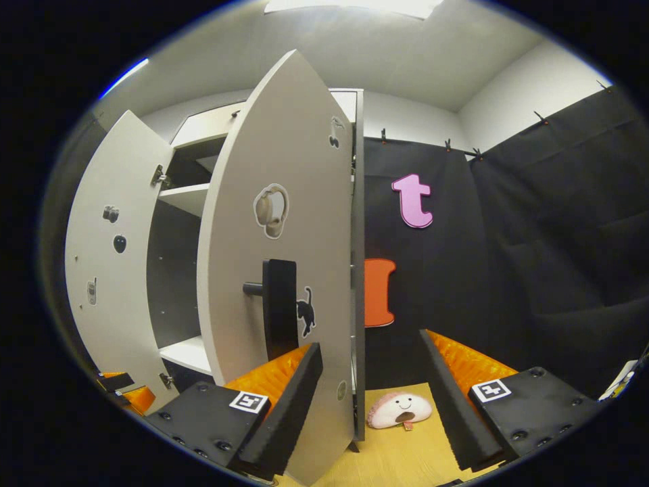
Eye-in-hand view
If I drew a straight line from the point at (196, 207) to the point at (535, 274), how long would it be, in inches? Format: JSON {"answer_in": 44.6}
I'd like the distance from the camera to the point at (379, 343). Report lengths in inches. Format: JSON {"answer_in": 29.1}
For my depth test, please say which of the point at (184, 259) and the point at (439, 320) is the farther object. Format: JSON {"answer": "point at (439, 320)"}
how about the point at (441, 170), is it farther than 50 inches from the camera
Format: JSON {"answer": false}
